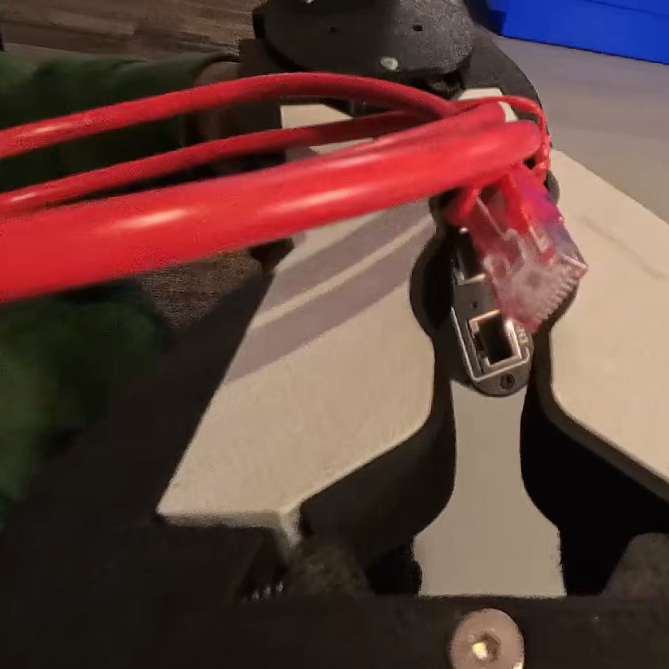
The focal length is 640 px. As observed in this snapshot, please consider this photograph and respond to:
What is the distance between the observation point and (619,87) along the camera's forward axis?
1.669ft

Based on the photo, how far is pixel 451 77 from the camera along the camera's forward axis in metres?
0.21

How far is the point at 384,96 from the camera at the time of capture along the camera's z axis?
0.16 m

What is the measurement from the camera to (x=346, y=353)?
0.282 feet

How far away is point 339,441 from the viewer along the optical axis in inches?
3.00

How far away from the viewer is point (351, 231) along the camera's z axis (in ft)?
0.34

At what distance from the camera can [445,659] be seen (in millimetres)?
55
